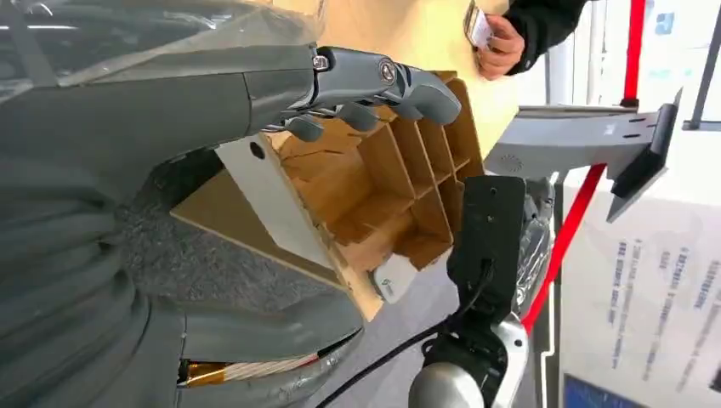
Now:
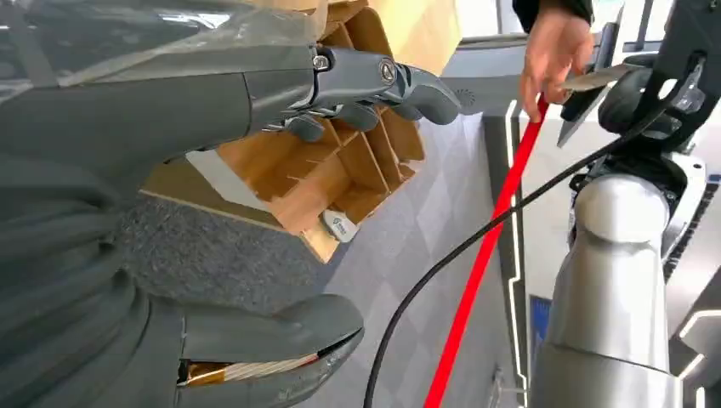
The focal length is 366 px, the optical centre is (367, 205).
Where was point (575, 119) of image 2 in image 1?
[629, 195]
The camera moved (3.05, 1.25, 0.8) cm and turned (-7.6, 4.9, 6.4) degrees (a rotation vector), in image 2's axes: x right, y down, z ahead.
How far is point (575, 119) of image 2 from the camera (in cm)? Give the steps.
Same point in image 1: (629, 195)
Lens distortion: small
With the camera's turn undone = (629, 195) rotated by (7.6, -4.9, -6.4) degrees = (583, 121)
Shift in x = 583 - 575 = 8 px, too small to triangulate
Estimated depth ≈ 114.8 cm
